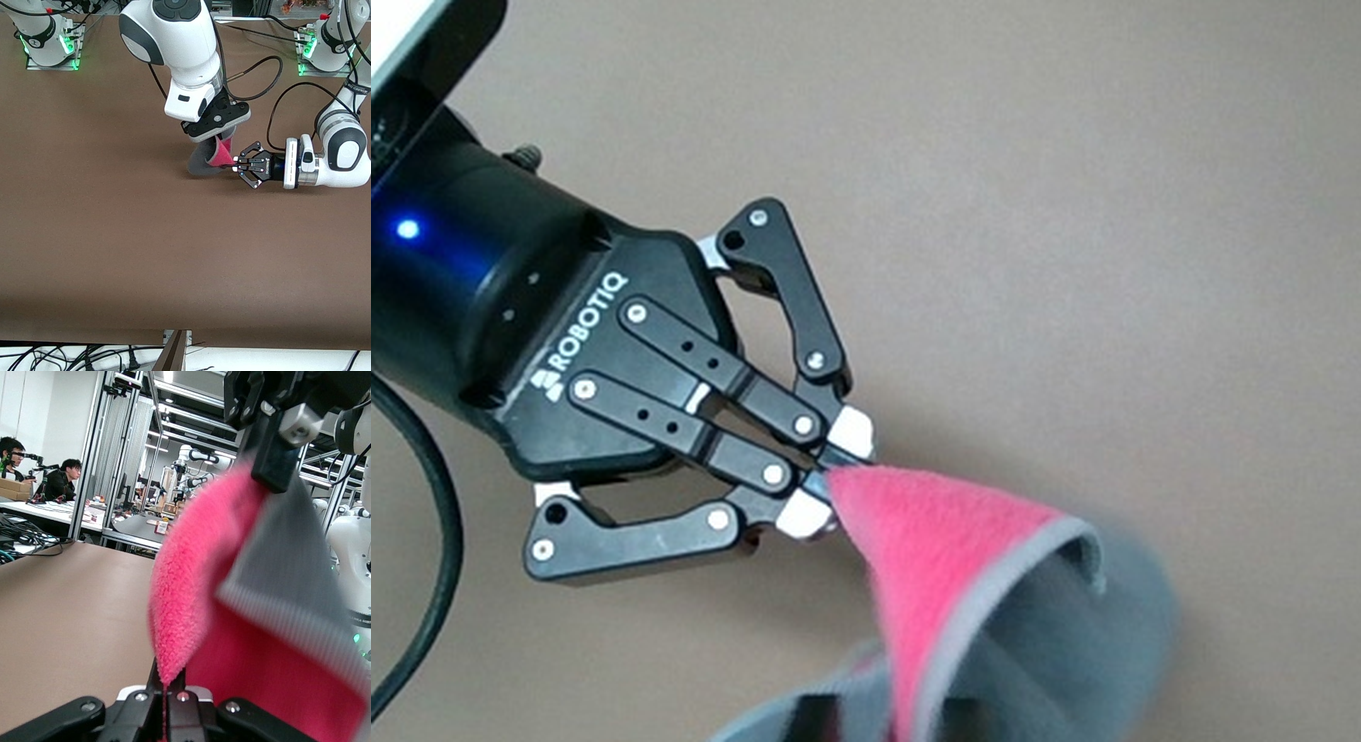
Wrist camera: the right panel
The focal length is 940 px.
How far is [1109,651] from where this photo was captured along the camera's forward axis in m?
0.215

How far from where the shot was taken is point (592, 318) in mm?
276

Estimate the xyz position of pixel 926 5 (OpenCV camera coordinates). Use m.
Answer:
(0.034, -0.200, 0.523)

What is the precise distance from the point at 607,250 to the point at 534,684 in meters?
0.347

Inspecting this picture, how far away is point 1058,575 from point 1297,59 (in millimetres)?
382

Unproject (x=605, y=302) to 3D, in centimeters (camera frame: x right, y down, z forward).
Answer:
(-7.4, -1.9, 27.7)

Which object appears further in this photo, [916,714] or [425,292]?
[425,292]

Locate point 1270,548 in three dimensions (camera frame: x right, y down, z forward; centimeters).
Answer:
(19.9, 8.8, 44.2)

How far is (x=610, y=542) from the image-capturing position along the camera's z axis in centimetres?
27.1

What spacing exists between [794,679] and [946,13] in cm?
36.9

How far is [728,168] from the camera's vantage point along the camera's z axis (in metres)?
0.543

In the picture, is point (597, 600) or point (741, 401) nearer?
point (741, 401)

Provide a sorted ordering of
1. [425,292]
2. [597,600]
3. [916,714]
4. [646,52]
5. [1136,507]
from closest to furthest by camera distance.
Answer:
1. [916,714]
2. [425,292]
3. [1136,507]
4. [597,600]
5. [646,52]

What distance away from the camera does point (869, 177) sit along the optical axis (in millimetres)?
519

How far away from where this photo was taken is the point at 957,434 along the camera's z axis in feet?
1.607

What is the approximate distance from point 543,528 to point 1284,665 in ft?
1.148

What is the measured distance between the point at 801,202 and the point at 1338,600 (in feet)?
1.138

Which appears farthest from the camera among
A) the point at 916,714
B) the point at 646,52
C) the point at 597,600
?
the point at 646,52

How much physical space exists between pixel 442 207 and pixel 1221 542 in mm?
367

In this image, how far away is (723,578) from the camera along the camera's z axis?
511 mm

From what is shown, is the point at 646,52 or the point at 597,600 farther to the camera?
the point at 646,52

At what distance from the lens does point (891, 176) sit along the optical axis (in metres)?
0.516

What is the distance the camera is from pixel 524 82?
58.5 centimetres
